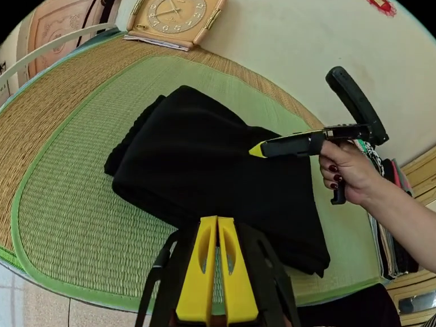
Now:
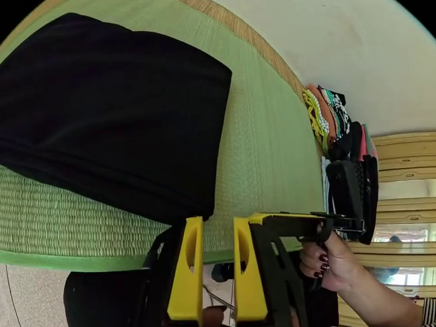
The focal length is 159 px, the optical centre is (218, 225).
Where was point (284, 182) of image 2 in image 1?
[345, 237]
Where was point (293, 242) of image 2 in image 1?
[357, 284]
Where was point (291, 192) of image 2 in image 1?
[350, 244]
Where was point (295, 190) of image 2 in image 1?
[352, 241]
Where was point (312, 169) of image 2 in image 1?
[360, 217]
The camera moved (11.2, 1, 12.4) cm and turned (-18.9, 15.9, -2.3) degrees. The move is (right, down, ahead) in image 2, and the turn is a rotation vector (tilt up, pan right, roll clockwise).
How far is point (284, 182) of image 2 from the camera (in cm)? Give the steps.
In image 1: (345, 237)
Lens distortion: too large to triangulate
Estimated depth ≈ 38.2 cm
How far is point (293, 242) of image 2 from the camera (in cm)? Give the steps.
In image 1: (357, 284)
Lens distortion: too large to triangulate
Estimated depth ≈ 37.9 cm
